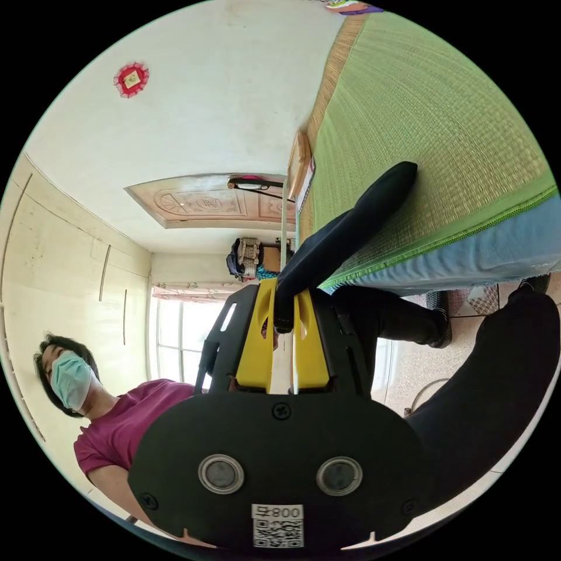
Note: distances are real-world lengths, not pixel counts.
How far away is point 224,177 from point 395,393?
2.505 m

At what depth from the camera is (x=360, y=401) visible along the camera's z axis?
0.152 feet

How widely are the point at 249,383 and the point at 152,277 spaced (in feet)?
16.501

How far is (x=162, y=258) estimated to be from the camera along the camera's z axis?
3689mm

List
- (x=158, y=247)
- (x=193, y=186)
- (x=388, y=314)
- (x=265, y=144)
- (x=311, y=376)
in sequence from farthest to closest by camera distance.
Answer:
(x=158, y=247)
(x=193, y=186)
(x=265, y=144)
(x=388, y=314)
(x=311, y=376)

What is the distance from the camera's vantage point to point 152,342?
3.661m

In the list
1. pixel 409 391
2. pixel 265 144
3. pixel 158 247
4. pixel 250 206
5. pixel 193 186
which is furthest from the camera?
pixel 158 247

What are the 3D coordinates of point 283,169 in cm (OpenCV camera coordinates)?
(-0.5, -117.2, 141.6)

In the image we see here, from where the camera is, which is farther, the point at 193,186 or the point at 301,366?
the point at 193,186

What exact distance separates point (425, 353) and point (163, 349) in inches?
213.75

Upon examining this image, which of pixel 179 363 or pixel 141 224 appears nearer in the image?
pixel 141 224

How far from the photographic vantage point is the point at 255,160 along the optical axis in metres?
1.287

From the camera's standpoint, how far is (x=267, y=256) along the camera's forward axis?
3150mm

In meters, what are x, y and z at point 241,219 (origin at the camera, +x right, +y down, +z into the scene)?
(-0.711, -1.129, 2.612)

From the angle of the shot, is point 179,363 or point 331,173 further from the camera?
point 179,363

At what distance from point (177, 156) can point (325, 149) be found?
141.2cm

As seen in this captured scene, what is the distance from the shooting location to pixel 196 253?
12.495 feet

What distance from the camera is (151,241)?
9.781ft

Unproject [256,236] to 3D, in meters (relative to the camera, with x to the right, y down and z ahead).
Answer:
(-0.502, -0.933, 2.988)

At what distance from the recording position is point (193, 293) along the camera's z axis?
376.5 cm

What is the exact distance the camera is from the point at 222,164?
130.9cm

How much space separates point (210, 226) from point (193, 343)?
3.093m

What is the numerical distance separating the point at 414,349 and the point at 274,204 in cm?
224.2
